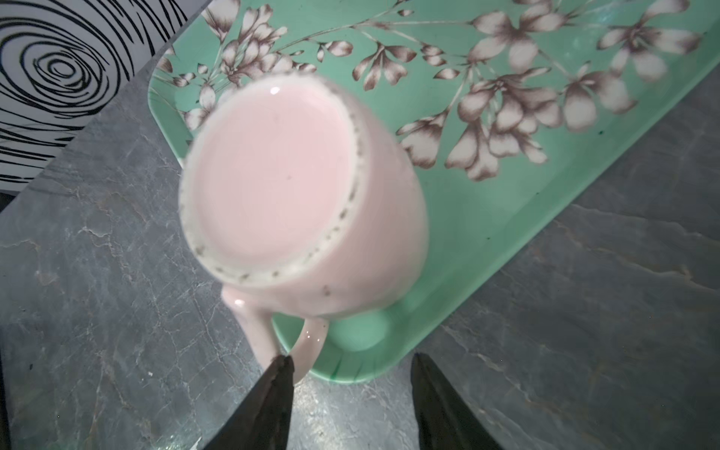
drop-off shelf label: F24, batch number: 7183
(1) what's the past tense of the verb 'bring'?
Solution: brought
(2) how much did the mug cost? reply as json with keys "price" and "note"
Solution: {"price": null, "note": "can't tell the price from a photo"}
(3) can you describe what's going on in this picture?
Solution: a pale pinkish mug is tipped so its base faces the camera, over a green tray with a brown and white flower pattern. the tray sits on a dark grey surface with faint veins, and something with black and white swirly lines is in the top left corner. two dark gripper fingers poke in at the bottom.
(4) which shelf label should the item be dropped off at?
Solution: it should go to shelf F24.
(5) depth check: the tray at (506,233) vs the spot at (145,366), which is farther
Solution: spot at (145,366)
(6) Which is the more distant of the spot at (383,324) and the mug at (280,183)?
Solution: spot at (383,324)
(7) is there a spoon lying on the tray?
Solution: no, there's no spoon to be seen on the tray.
